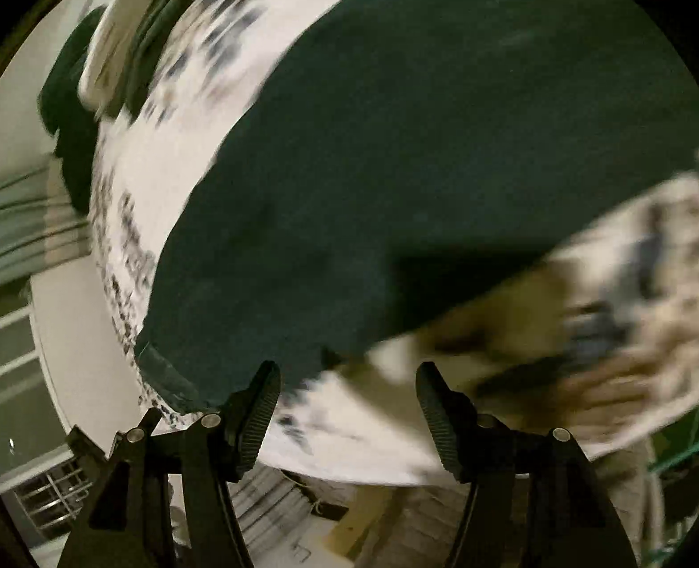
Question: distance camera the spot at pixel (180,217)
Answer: Roughly 20.4 cm from the viewpoint.

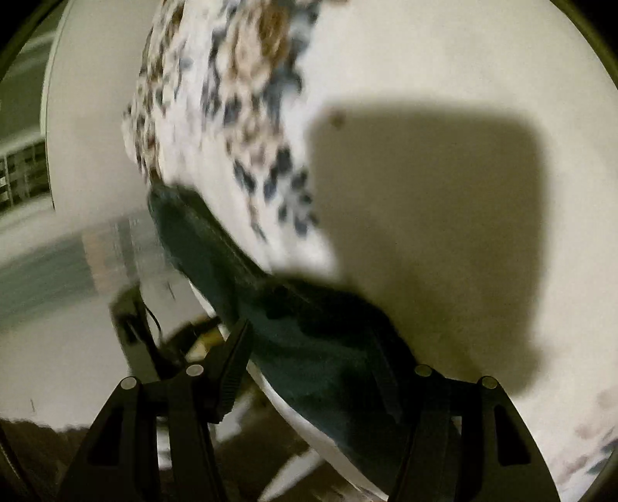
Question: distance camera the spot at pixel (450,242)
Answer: Roughly 7.6 cm from the viewpoint.

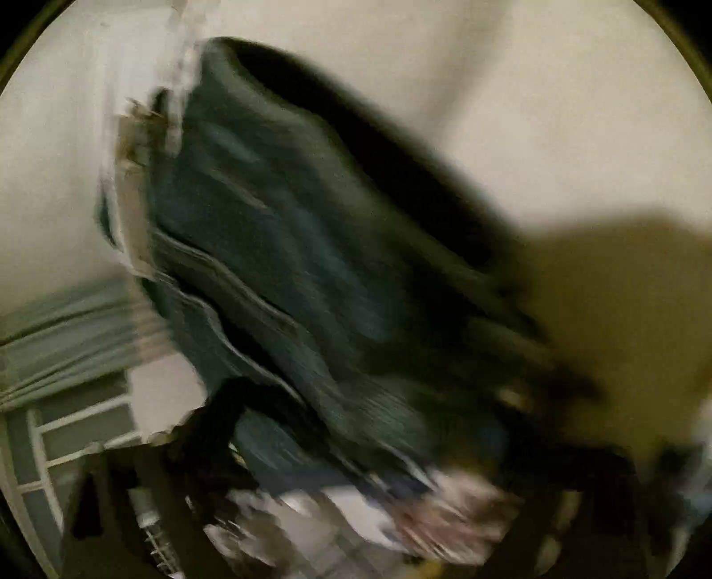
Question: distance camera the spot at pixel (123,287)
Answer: Roughly 180.6 cm from the viewpoint.

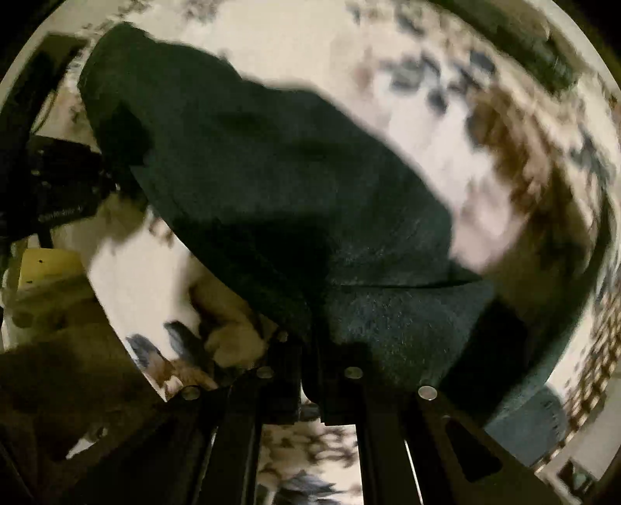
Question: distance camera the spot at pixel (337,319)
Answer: Roughly 12.1 cm from the viewpoint.

